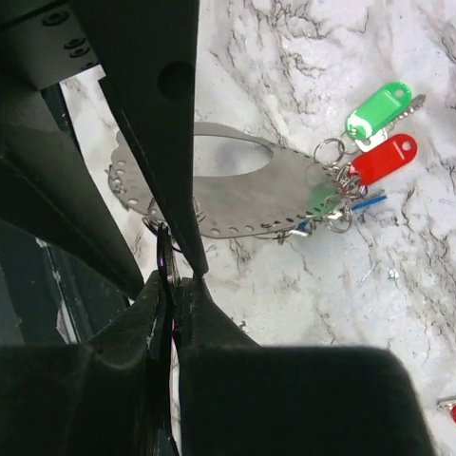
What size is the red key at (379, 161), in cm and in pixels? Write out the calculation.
True span ≈ 4.4 cm
Opposite edges: (358, 174), (414, 141)
Apparent span = √((414 - 358)² + (174 - 141)²) = 65 px
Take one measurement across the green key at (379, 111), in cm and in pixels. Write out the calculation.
True span ≈ 2.2 cm
Opposite edges: (368, 98), (388, 122)
Apparent span = √((388 - 368)² + (122 - 98)²) = 31 px
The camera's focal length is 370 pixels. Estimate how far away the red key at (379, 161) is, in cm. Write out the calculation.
Depth = focal length × true span / apparent span = 370 × 4.4 / 65 = 25.0 cm
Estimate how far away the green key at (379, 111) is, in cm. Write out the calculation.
Depth = focal length × true span / apparent span = 370 × 2.2 / 31 = 26.3 cm
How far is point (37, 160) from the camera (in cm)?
8.2
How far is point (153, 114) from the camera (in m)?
0.077
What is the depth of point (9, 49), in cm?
8.8
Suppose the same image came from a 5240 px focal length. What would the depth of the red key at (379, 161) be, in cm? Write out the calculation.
Depth = focal length × true span / apparent span = 5240 × 4.4 / 65 = 354.7 cm
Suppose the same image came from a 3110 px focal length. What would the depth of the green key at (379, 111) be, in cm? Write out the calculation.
Depth = focal length × true span / apparent span = 3110 × 2.2 / 31 = 220.7 cm
